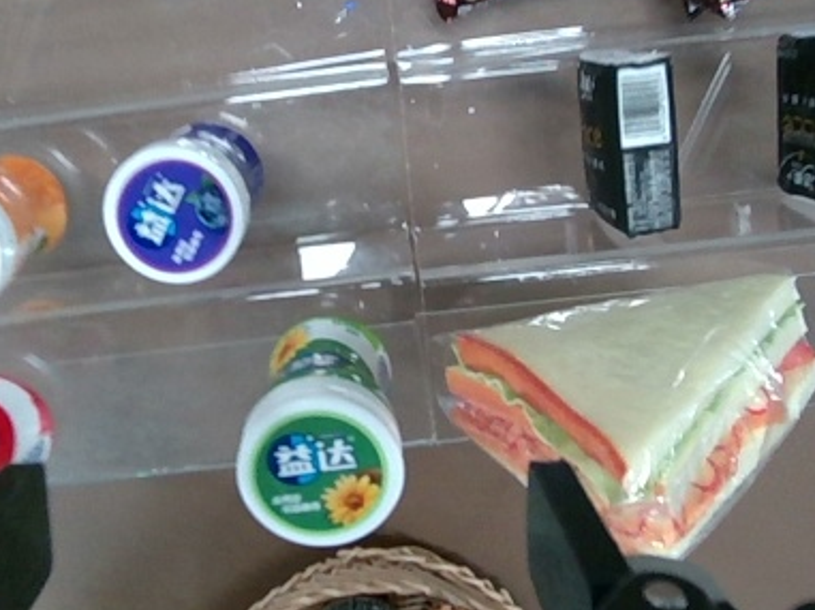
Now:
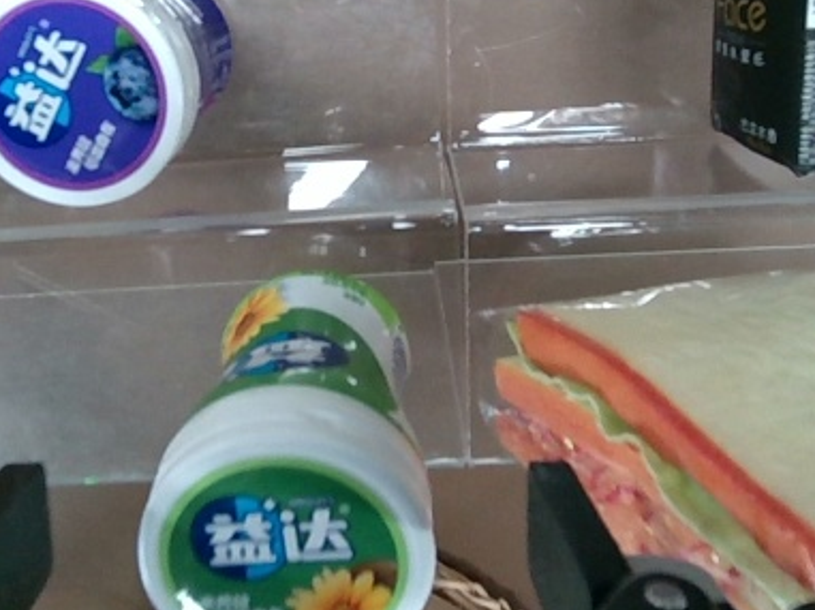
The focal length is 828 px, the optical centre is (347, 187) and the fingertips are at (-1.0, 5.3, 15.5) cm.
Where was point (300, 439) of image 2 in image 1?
[324, 402]
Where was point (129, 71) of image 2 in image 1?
[210, 200]
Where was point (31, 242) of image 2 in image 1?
[145, 309]
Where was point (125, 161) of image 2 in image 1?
[208, 254]
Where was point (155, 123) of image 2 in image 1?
[226, 230]
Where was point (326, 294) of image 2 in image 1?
[335, 329]
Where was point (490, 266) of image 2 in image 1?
[439, 310]
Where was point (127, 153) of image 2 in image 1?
[210, 249]
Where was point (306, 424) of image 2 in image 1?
[327, 393]
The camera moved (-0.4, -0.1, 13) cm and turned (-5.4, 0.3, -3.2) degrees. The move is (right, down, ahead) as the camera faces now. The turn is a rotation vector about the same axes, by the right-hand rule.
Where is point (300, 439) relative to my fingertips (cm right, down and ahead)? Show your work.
Match in image 1: (324, 402)
Lens distortion: small
With the camera's turn undone = (324, 402) rotated by (5.4, -0.3, 3.2) degrees = (311, 319)
Parallax in y = 319 − 439 = -120 px
Pixels from centre = 319 − 187 = 132 px
Depth = (focal length × move down − pixels from centre × move ahead) / parallax = (828 × (-0.1) − 132 × 13) / (-120) = (-82.8 − 1716) / (-120) = -1798.8 / (-120) = 15.0 cm
Right of the camera = (x − centre x) × depth / focal length = (300 − 347) × 15.0 / 828 = -0.9 cm
Down from the camera = (y − centre y) × depth / focal length = (439 − 187) × 15.0 / 828 = 4.6 cm
Offset = (right, down, depth) − fingertips = (-0.9, 4.6, 15.0) − (-1.0, 5.3, 15.5) = (0.1, -0.7, -0.5) cm
Would closing now pinch that exact spot? yes
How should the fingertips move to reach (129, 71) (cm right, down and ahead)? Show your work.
Match in image 1: (210, 200)
Lens distortion: small
With the camera's turn undone = (210, 200) rotated by (5.4, -0.3, 3.2) degrees = (207, 114)
Parallax in x = 207 − 129 = 78 px
Pixels from centre = 207 − 347 = -140 px
Depth = (focal length × move right − pixels from centre × move ahead) / parallax = (828 × (-0.4) − (-140) × 13) / 78 = (-331.2 − (-1820)) / 78 = 1488.8 / 78 = 19.1 cm
Right of the camera = (x − centre x) × depth / focal length = (129 − 347) × 19.1 / 828 = -5.0 cm
Down from the camera = (y − centre y) × depth / focal length = (71 − 187) × 19.1 / 828 = -2.7 cm
Offset = (right, down, depth) − fingertips = (-5.0, -2.7, 19.1) − (-1.0, 5.3, 15.5) = (-4.0, -8.0, 3.6) cm
Would closing now pinch that exact spot? no
